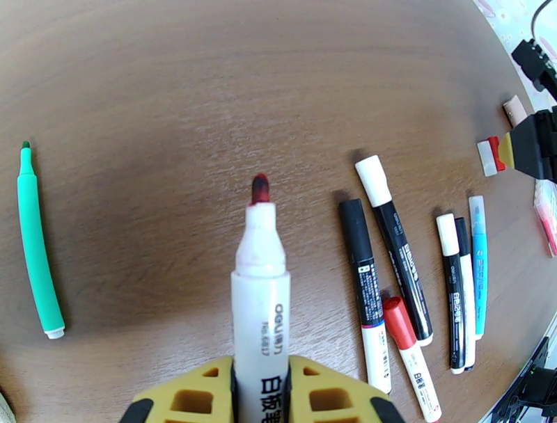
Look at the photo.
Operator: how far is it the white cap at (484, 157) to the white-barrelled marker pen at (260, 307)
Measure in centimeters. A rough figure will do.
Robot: 29 cm.
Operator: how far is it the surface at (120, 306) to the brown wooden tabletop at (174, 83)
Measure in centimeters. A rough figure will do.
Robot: 14 cm.
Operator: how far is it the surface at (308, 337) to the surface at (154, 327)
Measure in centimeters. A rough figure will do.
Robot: 9 cm.
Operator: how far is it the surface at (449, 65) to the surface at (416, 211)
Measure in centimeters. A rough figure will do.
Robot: 20 cm.
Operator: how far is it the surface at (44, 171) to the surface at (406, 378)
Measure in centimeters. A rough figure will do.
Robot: 30 cm.
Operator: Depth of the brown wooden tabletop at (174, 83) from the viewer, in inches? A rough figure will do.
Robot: 7 in.
